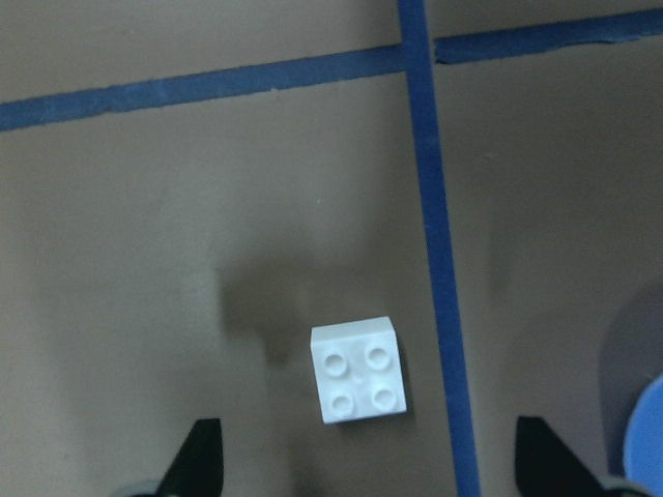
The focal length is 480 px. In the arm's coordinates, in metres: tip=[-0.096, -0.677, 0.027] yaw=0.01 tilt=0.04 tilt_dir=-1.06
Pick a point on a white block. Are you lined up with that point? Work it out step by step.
White block: at (355, 354)
Where the gripper would land: (367, 404)
Gap right in the picture ≈ -0.004 m
Gap up in the picture ≈ 0.018 m
Picture right, in the arm's axes = (cos(yaw), sin(yaw)) = (cos(0.01), sin(0.01)) = (1.000, 0.010)
Picture up, in the arm's axes = (-sin(yaw), cos(yaw)) = (-0.010, 1.000)
Move = gap right × picture right + gap up × picture up = -0.004 × (1.000, 0.010) + 0.018 × (-0.010, 1.000) = (-0.004, 0.018) m
Target = tip + move = (-0.096, -0.677) + (-0.004, 0.018) = (-0.100, -0.659) m
Length of the move = √((-0.004)² + 0.018²) = 0.018 m
Lined up (within 0.02 m)? 0.018 < 0.02, so yes
